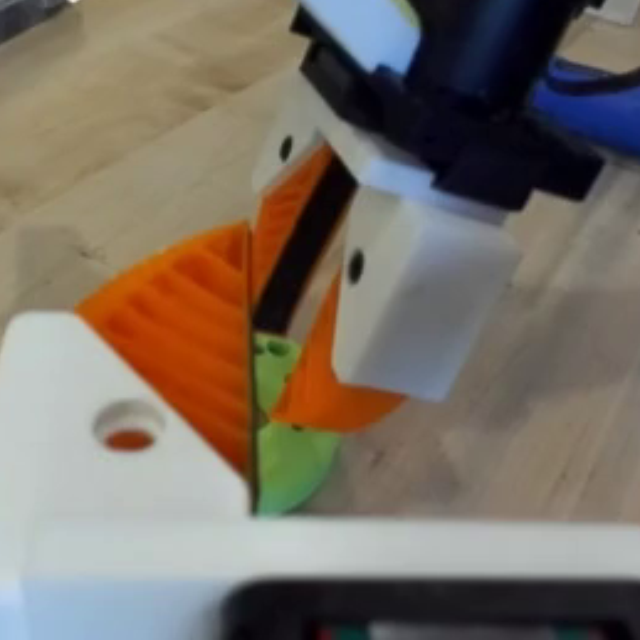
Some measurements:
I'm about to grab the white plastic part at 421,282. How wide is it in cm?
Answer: roughly 3.9cm
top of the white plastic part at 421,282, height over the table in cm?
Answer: roughly 15.3cm
